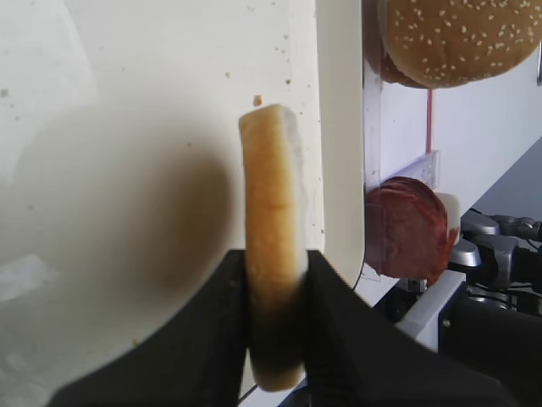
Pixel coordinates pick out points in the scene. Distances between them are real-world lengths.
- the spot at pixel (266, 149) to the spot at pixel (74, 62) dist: 0.075 m
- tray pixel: (170, 85)
